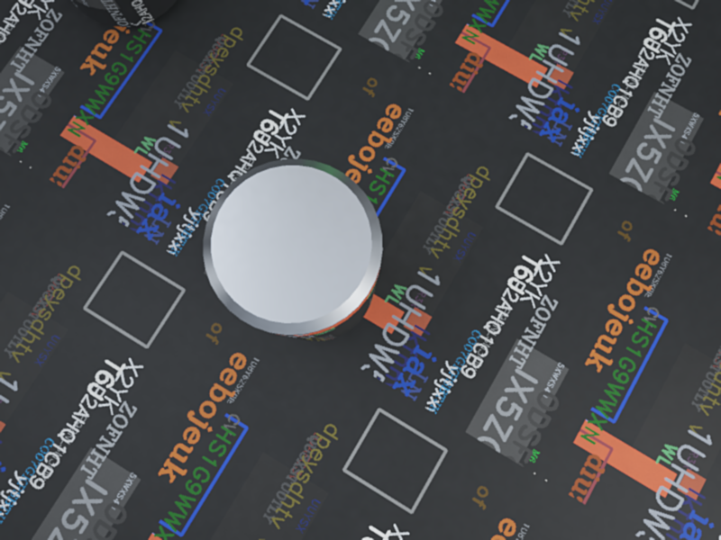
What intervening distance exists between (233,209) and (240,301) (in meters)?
0.034

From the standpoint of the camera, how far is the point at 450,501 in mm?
308

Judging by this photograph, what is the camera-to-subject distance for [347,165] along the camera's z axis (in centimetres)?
33.6

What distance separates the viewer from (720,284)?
0.325m

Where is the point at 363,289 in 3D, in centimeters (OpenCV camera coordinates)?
(0.1, 0.7, 20.4)

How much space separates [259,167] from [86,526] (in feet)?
0.750

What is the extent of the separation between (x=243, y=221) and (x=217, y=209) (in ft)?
0.037

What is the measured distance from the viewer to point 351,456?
31.1 cm

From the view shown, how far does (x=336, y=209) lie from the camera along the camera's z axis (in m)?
0.206

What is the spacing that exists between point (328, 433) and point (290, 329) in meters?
0.131

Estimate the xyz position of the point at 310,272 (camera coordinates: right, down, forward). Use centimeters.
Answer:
(-1.8, 0.1, 20.3)

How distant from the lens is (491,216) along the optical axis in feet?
1.086

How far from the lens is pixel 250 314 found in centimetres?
20.2

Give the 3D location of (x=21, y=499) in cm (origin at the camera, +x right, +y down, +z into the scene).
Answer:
(-18.4, 12.5, 30.8)

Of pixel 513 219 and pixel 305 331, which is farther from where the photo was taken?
pixel 513 219

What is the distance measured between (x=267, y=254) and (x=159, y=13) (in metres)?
0.220

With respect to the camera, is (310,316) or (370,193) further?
(370,193)

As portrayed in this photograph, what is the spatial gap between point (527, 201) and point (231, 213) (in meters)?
0.193

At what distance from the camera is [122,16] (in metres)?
0.332

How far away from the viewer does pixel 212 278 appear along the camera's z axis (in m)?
0.205
